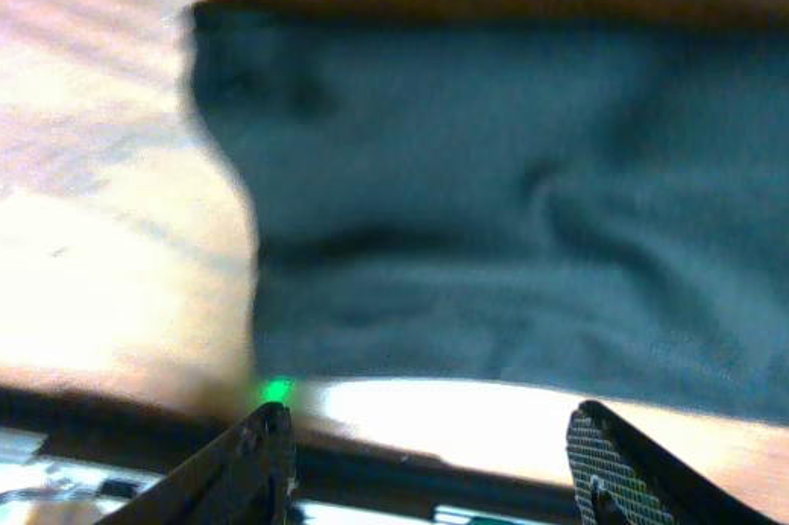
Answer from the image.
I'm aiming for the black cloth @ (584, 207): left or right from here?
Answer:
Right, no doubt.
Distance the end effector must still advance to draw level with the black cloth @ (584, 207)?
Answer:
Something like 48 millimeters.
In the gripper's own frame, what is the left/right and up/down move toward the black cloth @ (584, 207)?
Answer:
You'd move 40 millimeters to the right and 27 millimeters up.
